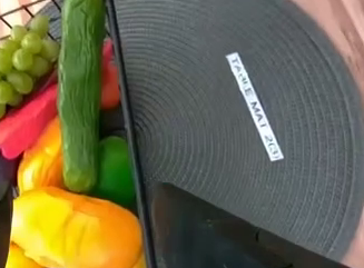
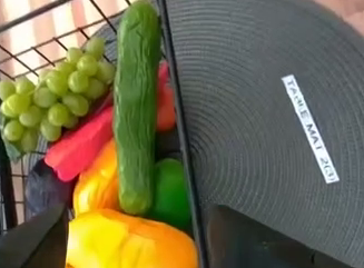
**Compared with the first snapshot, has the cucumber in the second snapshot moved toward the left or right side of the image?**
Right.

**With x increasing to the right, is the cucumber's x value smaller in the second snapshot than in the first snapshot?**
No.

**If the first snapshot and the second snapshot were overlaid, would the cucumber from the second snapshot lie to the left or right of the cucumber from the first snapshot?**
Right.

